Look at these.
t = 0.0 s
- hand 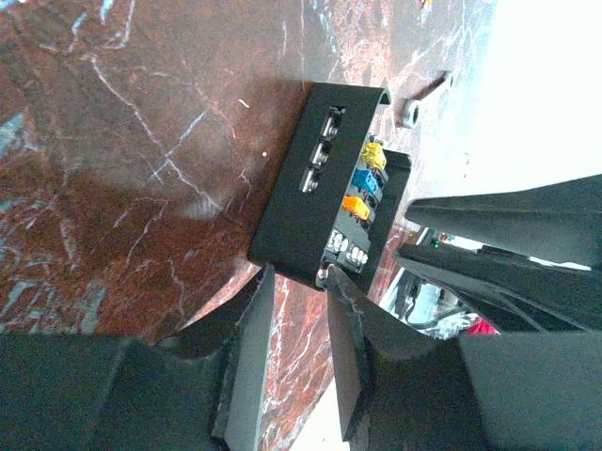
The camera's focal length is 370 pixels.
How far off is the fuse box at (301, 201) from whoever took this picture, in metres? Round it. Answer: 0.15
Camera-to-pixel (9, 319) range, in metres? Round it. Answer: 0.08
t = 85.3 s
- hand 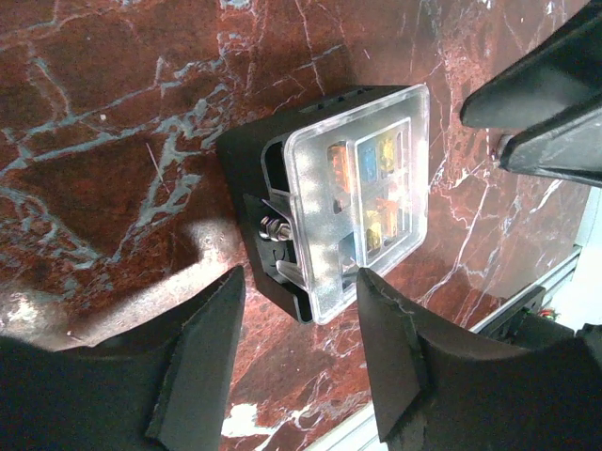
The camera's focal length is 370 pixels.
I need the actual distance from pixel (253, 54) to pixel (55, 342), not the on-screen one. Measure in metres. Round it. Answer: 0.13
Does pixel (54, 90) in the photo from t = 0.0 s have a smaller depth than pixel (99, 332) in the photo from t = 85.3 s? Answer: Yep.
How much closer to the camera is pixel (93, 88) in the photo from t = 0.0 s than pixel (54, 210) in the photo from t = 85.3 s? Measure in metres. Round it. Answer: 0.03
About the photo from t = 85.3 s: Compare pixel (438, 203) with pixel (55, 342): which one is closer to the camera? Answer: pixel (55, 342)
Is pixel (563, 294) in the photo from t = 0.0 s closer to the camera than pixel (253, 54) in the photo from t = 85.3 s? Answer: Yep.
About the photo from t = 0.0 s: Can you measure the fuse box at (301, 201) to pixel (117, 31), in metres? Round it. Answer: 0.08
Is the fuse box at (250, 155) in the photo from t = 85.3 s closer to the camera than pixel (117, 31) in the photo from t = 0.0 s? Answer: Nope.
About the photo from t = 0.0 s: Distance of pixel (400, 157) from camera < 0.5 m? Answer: Yep.
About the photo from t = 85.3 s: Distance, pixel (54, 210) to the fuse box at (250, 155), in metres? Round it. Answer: 0.06
